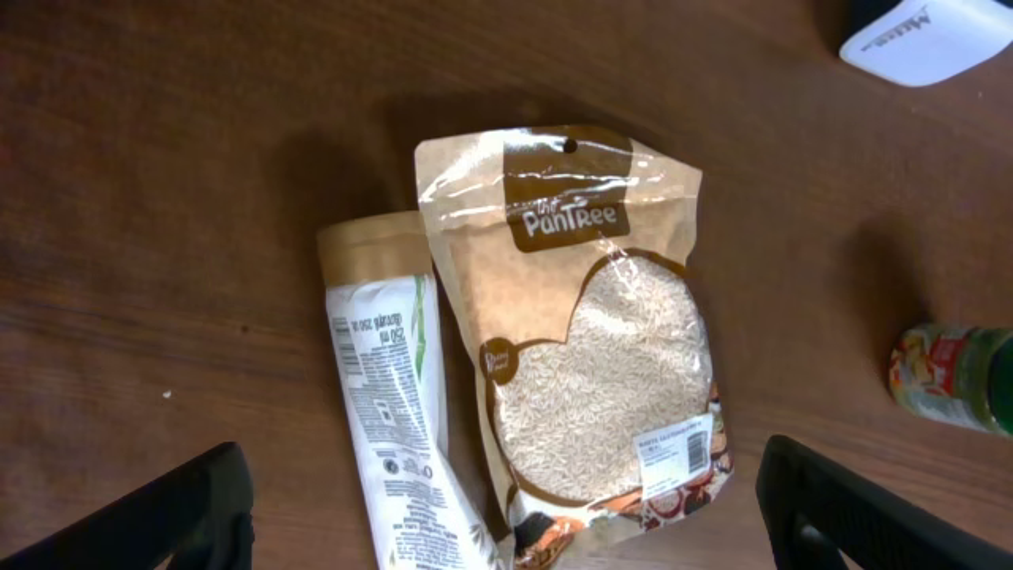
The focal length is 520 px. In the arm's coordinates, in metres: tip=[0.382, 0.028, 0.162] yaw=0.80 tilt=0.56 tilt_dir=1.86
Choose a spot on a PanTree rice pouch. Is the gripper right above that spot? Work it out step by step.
PanTree rice pouch: pixel (557, 206)
Going straight down, the gripper lands at: (417, 374)
Error right in the image: about 0.078 m
Error up in the image: about 0.081 m
Image right, in the arm's axes = (cos(yaw), sin(yaw)) = (cos(0.80), sin(0.80)) = (0.697, 0.717)
Image up, in the arm's axes = (-sin(yaw), cos(yaw)) = (-0.717, 0.697)
Move = error right * image right + error up * image up = 0.078 * (0.697, 0.717) + 0.081 * (-0.717, 0.697) = (-0.004, 0.112) m
Goal = tip + move = (0.382, 0.028) + (-0.004, 0.112) = (0.378, 0.140) m
Length of the move = sqrt((-0.004)^2 + 0.112^2) = 0.112 m
Lined up (within 0.02 m)? 0.112 >= 0.02, so no
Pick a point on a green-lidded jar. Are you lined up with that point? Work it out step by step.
Green-lidded jar: pixel (952, 361)
Going straight down, the gripper lands at: (417, 374)
Error right in the image: about 0.341 m
Error up in the image: about -0.006 m (as if seen from straight overhead; perspective puts the point's pixel above the landing spot)
Image right, in the arm's axes = (cos(yaw), sin(yaw)) = (cos(0.80), sin(0.80)) = (0.697, 0.717)
Image up, in the arm's axes = (-sin(yaw), cos(yaw)) = (-0.717, 0.697)
Move = error right * image right + error up * image up = 0.341 * (0.697, 0.717) + (-0.006) * (-0.717, 0.697) = (0.242, 0.240) m
Goal = tip + move = (0.382, 0.028) + (0.242, 0.240) = (0.624, 0.268) m
Length of the move = sqrt(0.242^2 + 0.240^2) = 0.341 m
Lined up (within 0.02 m)? 0.341 >= 0.02, so no
